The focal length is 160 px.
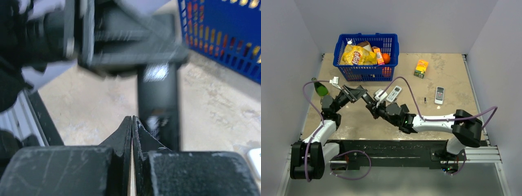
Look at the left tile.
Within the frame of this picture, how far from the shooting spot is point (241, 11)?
272 millimetres

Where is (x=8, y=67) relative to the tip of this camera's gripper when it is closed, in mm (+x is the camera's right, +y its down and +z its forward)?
(-136, -53, 24)

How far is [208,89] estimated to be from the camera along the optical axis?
14.75 inches

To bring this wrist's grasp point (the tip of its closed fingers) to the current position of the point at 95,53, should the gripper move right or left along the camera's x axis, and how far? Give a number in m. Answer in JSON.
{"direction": "left", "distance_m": 0.030}

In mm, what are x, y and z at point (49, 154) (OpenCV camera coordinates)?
(-18, 11, 33)

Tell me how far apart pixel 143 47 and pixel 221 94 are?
29.5 centimetres

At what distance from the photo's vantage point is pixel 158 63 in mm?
134

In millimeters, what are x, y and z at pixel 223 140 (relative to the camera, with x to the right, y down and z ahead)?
(173, 77, 307)

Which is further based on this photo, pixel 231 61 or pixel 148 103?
pixel 231 61

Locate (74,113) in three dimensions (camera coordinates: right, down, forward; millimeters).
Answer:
(-155, 33, 423)

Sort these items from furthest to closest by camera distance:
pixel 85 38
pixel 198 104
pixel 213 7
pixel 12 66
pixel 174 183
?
pixel 198 104
pixel 213 7
pixel 12 66
pixel 85 38
pixel 174 183

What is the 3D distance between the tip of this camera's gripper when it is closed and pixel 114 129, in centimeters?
23.1

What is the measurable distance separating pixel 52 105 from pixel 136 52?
39.9 cm

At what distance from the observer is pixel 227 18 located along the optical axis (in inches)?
11.83

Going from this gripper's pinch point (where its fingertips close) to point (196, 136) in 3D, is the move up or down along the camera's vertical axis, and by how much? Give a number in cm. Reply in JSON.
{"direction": "down", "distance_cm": 5.4}

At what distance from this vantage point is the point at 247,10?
10.38 inches

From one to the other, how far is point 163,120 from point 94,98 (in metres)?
0.329

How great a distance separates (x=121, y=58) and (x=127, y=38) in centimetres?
2.0

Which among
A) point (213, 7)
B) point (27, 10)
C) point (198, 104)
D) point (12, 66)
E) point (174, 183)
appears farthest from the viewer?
point (198, 104)

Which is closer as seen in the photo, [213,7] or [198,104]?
[213,7]

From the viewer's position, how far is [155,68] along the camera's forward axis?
13.7 cm

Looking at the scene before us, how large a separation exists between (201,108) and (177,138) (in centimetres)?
25.0

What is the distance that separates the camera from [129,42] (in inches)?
5.46

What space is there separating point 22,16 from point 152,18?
0.437ft

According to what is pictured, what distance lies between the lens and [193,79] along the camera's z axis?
0.398 metres

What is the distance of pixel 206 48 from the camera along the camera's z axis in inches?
15.89

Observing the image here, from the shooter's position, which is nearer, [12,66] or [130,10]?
[130,10]
